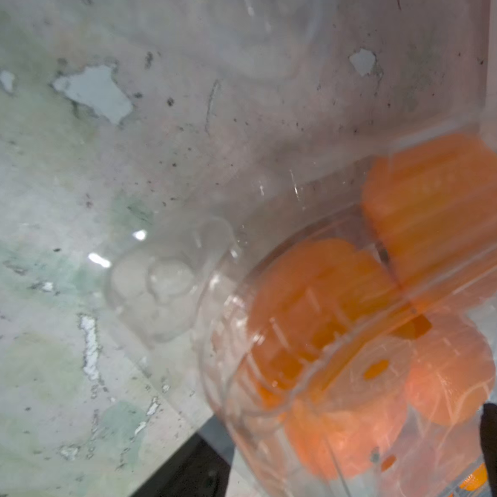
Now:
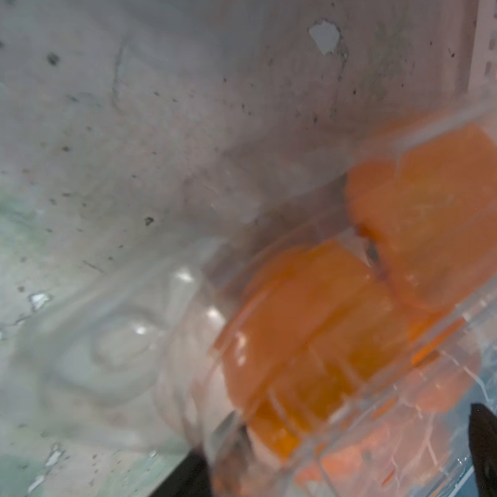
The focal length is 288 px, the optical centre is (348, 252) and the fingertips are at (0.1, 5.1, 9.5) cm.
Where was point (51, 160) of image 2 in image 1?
[165, 173]
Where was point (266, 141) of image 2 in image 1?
[314, 151]
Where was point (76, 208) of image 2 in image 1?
[179, 208]
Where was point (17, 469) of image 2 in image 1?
[129, 413]
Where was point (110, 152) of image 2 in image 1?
[202, 165]
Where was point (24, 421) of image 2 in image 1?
[136, 375]
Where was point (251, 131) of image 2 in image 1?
[303, 144]
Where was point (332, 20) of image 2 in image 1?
[369, 47]
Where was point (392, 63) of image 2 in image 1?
[423, 76]
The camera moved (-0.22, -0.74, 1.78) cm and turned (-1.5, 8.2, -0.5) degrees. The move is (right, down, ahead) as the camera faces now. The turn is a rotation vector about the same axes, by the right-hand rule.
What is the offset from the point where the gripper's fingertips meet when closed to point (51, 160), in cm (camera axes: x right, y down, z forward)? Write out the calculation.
In image 1: (165, 173)
Lens distortion: small
With the camera's turn undone = (165, 173) rotated by (1.5, -8.2, 0.5) degrees = (100, 153)
Parallax in x = 100 - 51 = 49 px
Pixels from centre = 100 - 348 = -248 px
Depth = (focal length * move right - pixels from centre * move ahead) / parallax = (288 * (-0.22) - (-248) * 1.78) / 49 = (-63.36 - (-441.44)) / 49 = 378.08 / 49 = 7.7 cm
Right of the camera ~ -8.0 cm
Down from the camera ~ -2.3 cm
Offset = (right, down, depth) - fingertips = (-8.0, -2.3, 7.7) - (0.1, 5.1, 9.5) = (-8.1, -7.4, -1.8) cm
Would closing now pinch that exact spot? no
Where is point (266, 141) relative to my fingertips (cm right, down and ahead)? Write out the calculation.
In image 1: (314, 151)
Lens distortion: small
With the camera's turn undone = (314, 151) rotated by (1.5, -8.2, 0.5) degrees = (272, 139)
Parallax in x = 272 - 266 = 6 px, too small to triangulate
Depth ~ 11.0 cm
Right of the camera ~ -3.1 cm
Down from the camera ~ -4.0 cm
Offset = (right, down, depth) - fingertips = (-3.1, -4.0, 11.0) - (0.1, 5.1, 9.5) = (-3.2, -9.1, 1.5) cm
Would closing now pinch that exact spot? no
